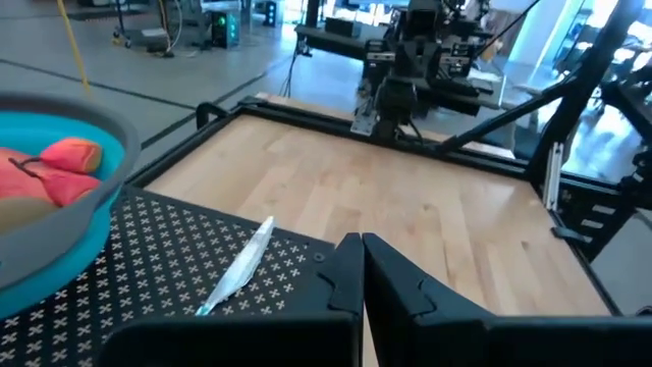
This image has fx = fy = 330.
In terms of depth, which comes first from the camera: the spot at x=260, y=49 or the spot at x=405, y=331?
the spot at x=405, y=331
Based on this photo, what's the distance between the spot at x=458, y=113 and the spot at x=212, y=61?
387.4 centimeters
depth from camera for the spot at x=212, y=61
421.3 centimeters
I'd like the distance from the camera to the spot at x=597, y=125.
403.3 centimeters
